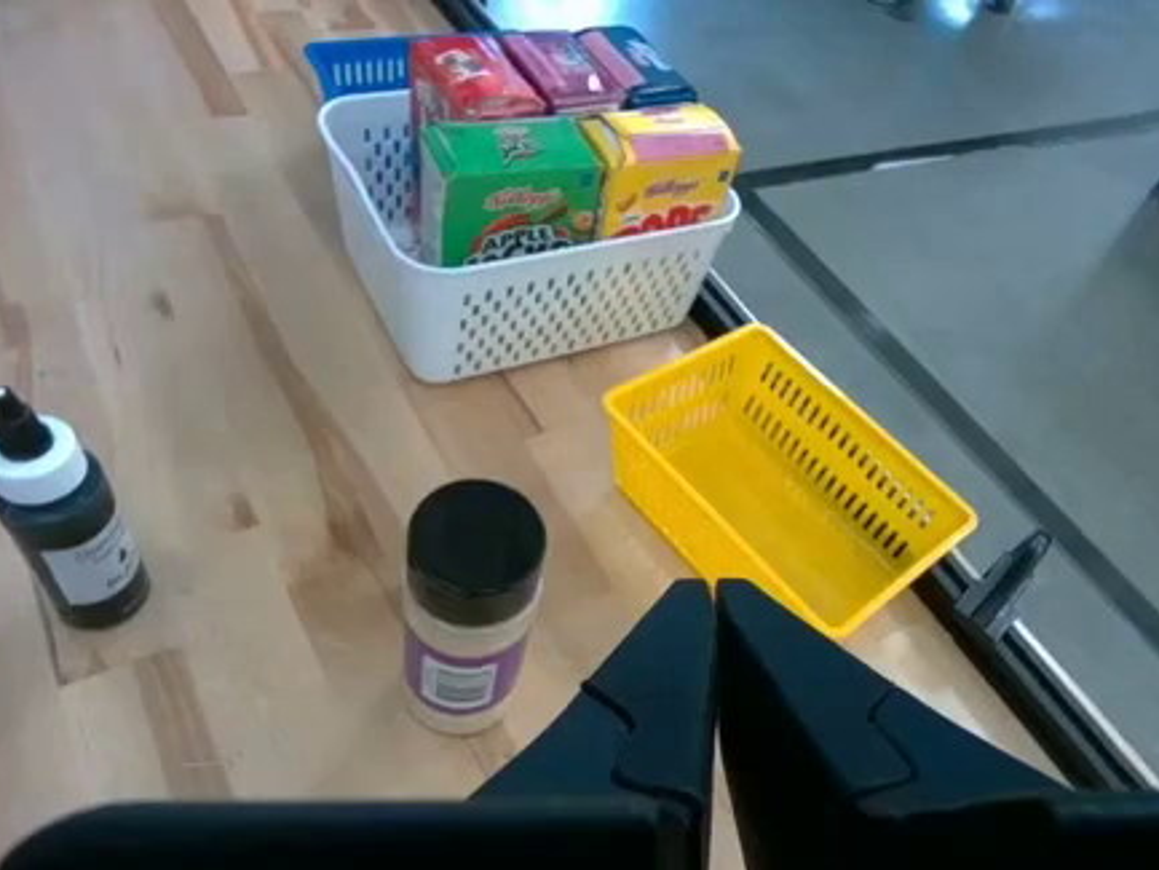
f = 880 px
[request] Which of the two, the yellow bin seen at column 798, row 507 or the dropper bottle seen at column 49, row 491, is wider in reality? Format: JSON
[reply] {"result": "yellow bin"}
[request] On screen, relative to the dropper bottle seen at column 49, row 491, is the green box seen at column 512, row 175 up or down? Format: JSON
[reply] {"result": "up"}
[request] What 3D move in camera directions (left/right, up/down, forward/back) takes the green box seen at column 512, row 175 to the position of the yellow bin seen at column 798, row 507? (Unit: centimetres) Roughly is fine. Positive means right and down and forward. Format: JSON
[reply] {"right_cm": 14, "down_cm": 15, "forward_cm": 8}
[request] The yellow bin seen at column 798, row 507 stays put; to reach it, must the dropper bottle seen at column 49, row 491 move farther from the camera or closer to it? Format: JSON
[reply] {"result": "farther"}
